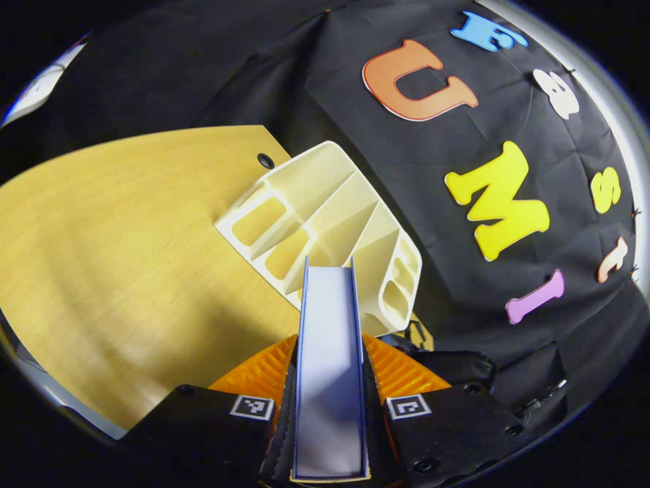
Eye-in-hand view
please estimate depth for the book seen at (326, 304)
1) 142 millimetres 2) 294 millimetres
1
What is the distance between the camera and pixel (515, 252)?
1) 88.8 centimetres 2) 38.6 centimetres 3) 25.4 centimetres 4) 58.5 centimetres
4
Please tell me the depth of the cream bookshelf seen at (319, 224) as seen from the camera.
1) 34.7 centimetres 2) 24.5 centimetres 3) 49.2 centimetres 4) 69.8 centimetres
3
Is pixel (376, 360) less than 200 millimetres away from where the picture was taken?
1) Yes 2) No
1
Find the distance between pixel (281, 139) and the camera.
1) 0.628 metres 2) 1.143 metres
1
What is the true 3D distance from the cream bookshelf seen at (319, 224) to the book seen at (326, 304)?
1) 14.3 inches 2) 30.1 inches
1
